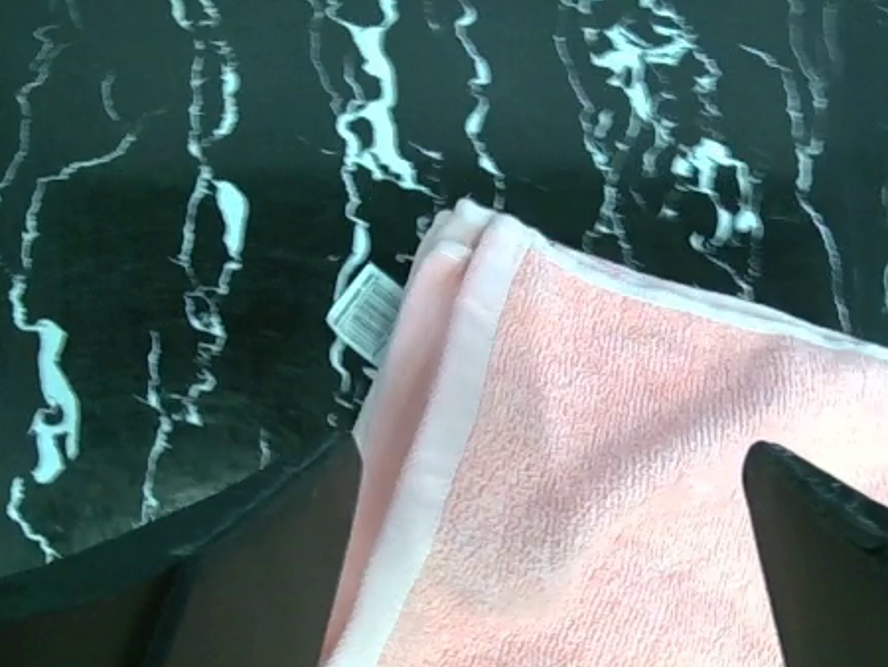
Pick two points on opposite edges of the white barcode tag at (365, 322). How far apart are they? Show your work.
Real size: about 2.8 cm
Edge pixels: (347, 345), (396, 284)
Size in pixels = sqrt((396 - 347)^2 + (345 - 284)^2) = 78 px
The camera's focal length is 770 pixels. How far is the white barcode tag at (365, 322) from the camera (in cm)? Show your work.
Distance = focal length * real size / size in pixels = 770 * 2.8 / 78 = 27.6 cm
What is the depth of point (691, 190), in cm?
30.7
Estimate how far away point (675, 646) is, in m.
0.266
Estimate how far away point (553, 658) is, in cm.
25.3
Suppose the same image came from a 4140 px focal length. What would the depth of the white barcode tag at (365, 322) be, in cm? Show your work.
Distance = focal length * real size / size in pixels = 4140 * 2.8 / 78 = 148.6 cm
